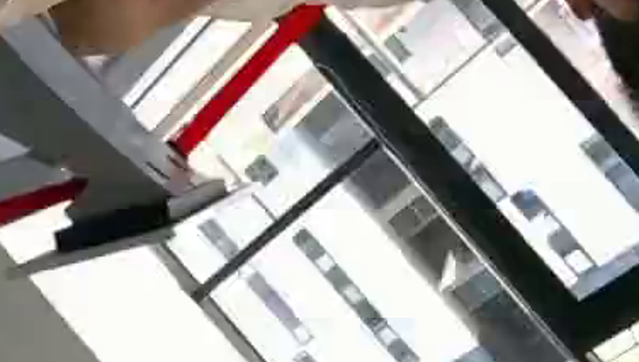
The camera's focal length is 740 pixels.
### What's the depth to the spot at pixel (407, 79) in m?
It's roughly 3.62 m from the lens.

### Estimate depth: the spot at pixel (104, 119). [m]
It's about 1.31 m away.

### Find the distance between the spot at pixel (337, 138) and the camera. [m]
Somewhere near 3.87 m.

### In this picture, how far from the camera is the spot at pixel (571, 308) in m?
Approximately 3.40 m.

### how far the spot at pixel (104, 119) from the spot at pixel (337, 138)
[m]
About 2.61 m.

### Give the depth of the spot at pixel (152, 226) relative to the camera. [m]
1.12 m from the camera.

